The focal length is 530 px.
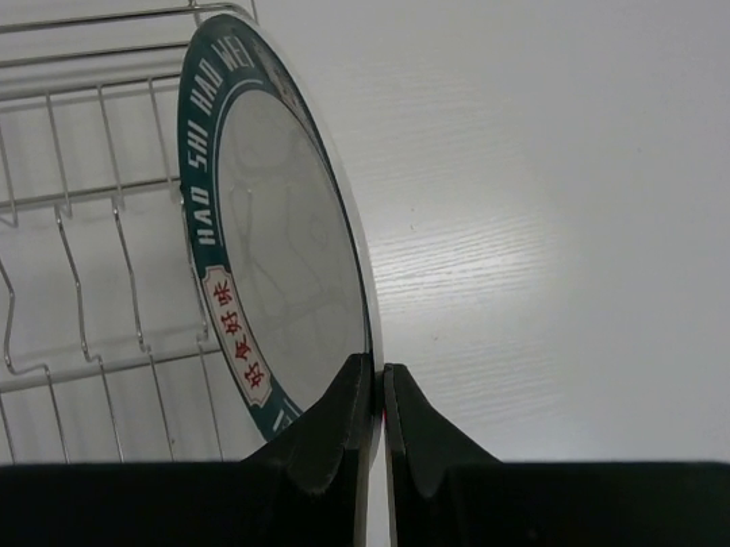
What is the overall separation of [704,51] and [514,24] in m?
0.152

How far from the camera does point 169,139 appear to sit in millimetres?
352

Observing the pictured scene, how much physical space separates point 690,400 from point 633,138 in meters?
0.203

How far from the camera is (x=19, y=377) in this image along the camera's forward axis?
0.341 metres

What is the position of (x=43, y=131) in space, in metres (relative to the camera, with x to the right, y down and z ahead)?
(-0.204, -0.090, 0.345)

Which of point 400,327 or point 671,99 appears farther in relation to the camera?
point 671,99

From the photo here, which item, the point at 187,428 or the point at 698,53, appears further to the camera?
the point at 698,53

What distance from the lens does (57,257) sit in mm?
345

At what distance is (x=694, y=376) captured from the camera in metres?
0.391

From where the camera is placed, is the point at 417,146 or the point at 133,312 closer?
the point at 133,312

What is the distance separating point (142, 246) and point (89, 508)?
34.4 cm

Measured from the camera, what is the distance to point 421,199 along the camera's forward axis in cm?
37.1

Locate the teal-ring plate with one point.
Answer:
[272, 234]

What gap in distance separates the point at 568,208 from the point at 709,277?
126mm

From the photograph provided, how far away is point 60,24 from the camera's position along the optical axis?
34.6cm

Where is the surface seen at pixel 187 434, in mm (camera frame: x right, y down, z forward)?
(-117, 107, 350)

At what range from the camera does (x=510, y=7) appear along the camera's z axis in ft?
1.248

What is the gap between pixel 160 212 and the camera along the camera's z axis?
13.86 inches
